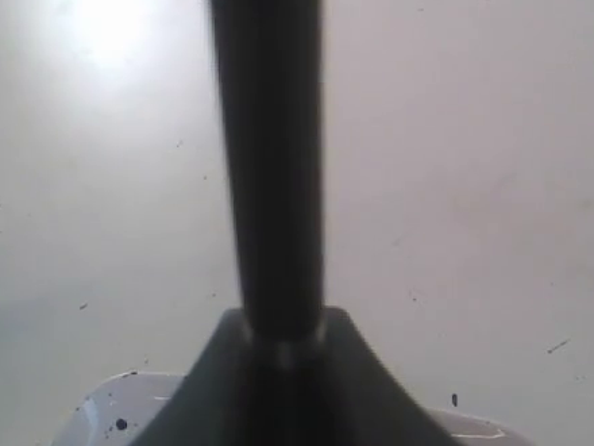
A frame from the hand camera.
In the comparison between the spot at pixel <381, 443> and the spot at pixel <16, 352>, the closer to the camera is the spot at pixel <381, 443>.
Of the spot at pixel <442, 106> and the spot at pixel <254, 352>, the camera is closer to the spot at pixel <254, 352>.
Seen from the camera, the spot at pixel <402, 6> lies at a depth of 609 mm.
Taking the spot at pixel <523, 131> as the reference, the spot at pixel <338, 49> is farther away by 87 mm.
